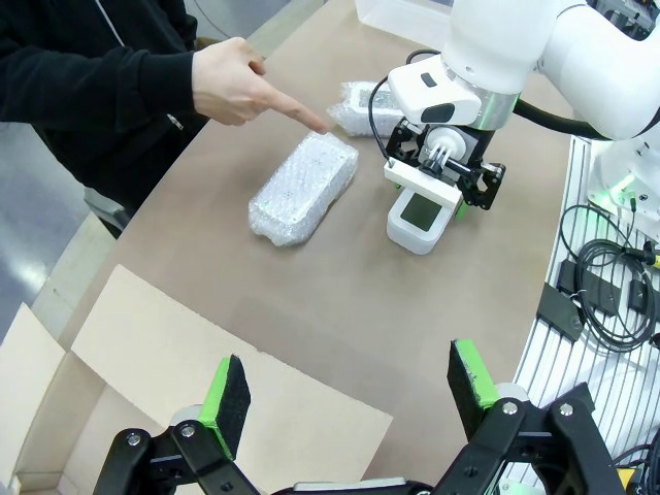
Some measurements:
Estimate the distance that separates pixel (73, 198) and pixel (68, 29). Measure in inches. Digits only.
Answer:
62.1
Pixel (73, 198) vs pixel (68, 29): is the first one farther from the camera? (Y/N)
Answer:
Y
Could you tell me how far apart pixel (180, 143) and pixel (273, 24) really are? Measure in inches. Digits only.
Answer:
81.1
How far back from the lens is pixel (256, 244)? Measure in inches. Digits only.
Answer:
20.0
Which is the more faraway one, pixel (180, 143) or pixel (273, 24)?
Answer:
pixel (273, 24)
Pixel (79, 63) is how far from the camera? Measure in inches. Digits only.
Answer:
13.6
